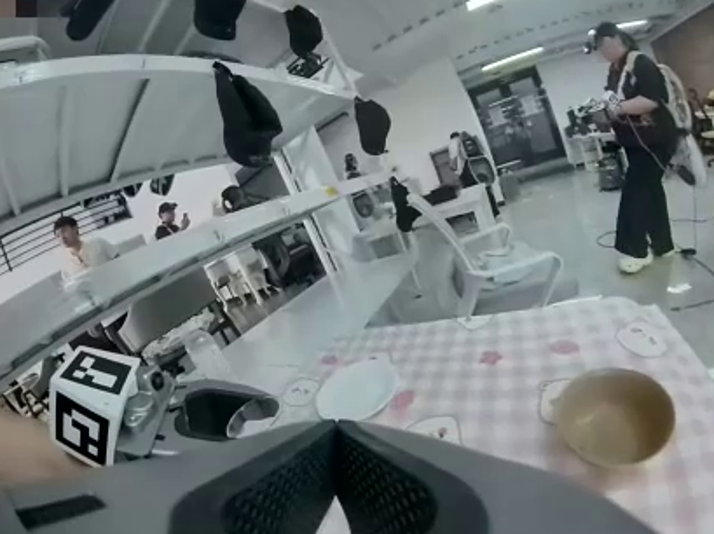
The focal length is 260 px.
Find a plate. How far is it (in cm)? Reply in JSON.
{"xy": [358, 391], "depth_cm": 44.8}
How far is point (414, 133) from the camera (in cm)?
407.5
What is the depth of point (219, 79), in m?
0.491
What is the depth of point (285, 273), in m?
1.867
